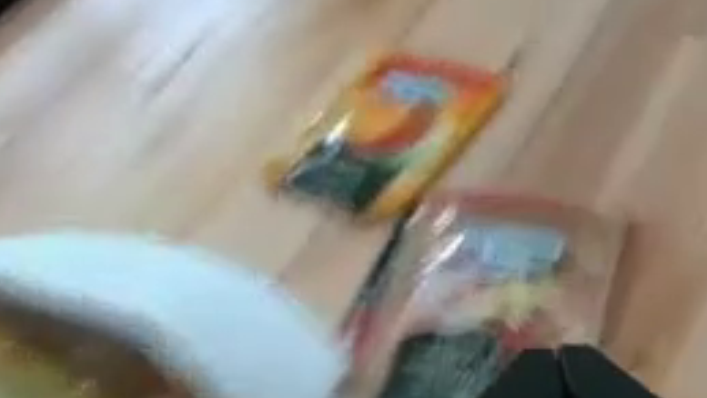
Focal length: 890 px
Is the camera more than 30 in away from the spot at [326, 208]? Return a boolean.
false
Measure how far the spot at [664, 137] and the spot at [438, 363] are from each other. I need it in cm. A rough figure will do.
11 cm
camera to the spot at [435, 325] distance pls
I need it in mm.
243 mm
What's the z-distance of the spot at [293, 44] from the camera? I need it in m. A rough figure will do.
0.39 m
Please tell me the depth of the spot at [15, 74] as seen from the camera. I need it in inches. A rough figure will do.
18 in
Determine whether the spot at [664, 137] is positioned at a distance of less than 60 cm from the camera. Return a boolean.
true
